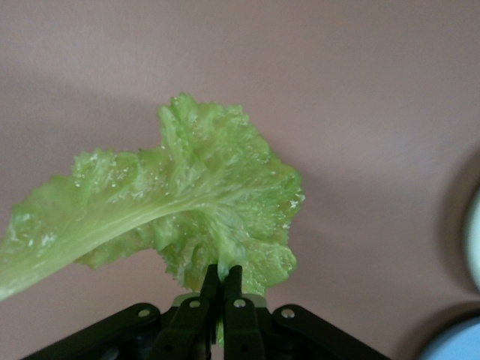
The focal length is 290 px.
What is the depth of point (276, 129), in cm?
26.7
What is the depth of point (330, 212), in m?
0.288
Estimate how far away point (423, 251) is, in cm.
30.5
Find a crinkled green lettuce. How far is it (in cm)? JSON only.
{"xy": [205, 198], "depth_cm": 13.9}
